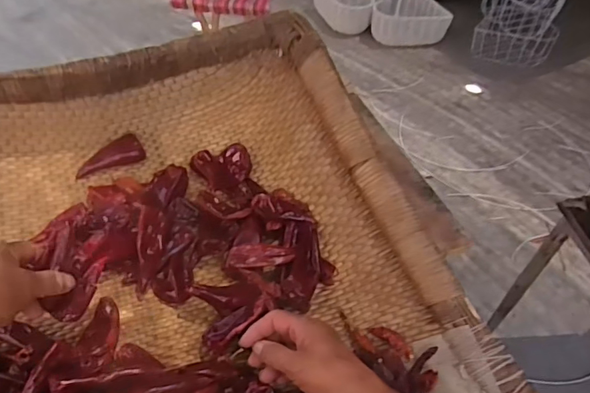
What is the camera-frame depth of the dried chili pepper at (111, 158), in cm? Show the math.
Edges: (76, 175), (146, 155)
True size across the line of sight ≈ 9.5 cm
Size in pixels = sqrt((146 - 76)^2 + (175 - 155)^2) = 73 px
Focal length ≈ 480 px
Distance = focal length * true size / size in pixels = 480 * 9.5 / 73 = 62.5 cm
